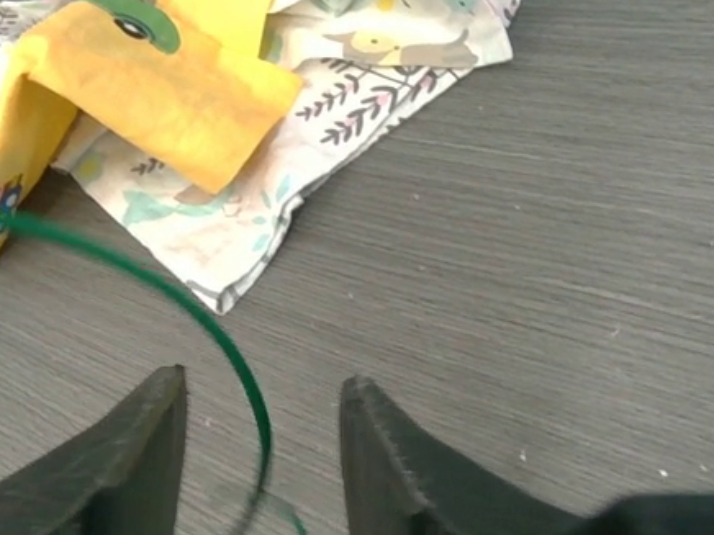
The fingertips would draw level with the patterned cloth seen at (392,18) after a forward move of 0.239 meters.
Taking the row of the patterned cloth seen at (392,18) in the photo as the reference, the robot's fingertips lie below it.
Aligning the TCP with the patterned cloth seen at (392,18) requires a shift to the right.
